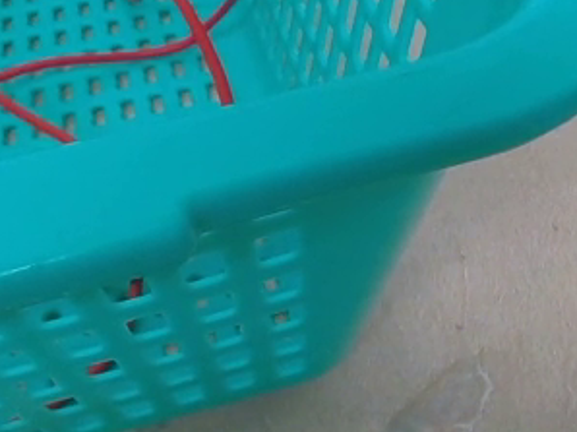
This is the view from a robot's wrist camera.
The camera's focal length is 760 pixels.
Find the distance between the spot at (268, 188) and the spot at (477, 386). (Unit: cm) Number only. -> 11.5
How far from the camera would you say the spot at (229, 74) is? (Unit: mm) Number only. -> 243
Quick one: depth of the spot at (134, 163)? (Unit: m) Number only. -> 0.073
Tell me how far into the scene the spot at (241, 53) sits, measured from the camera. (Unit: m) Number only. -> 0.250
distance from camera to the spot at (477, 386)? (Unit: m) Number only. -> 0.171
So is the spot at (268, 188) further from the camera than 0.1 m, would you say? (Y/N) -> N.
